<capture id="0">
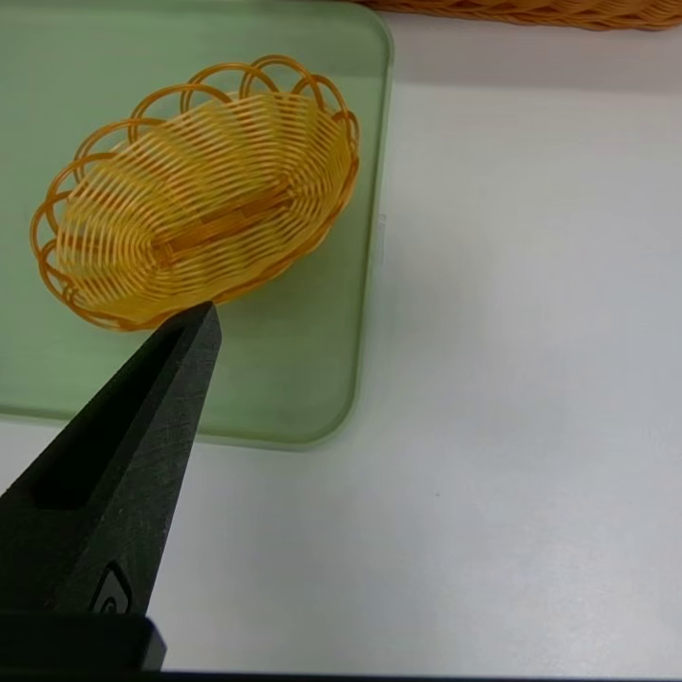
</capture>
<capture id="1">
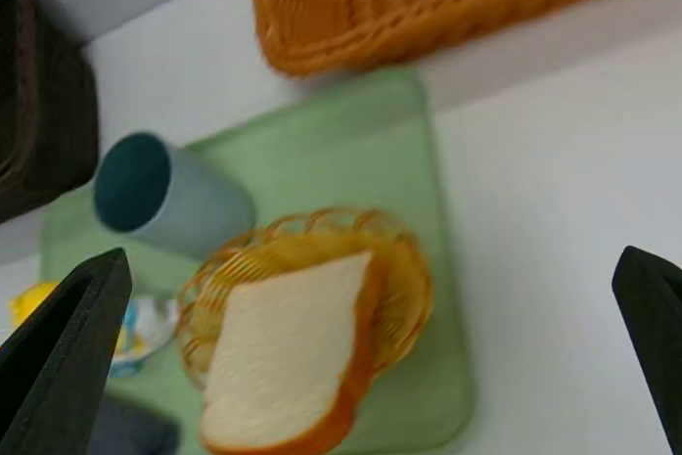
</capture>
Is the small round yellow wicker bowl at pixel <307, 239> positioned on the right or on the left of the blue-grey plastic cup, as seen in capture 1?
Right.

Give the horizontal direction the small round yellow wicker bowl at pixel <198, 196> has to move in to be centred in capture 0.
Right.

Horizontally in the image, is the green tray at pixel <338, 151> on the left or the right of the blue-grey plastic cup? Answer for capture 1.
Right.

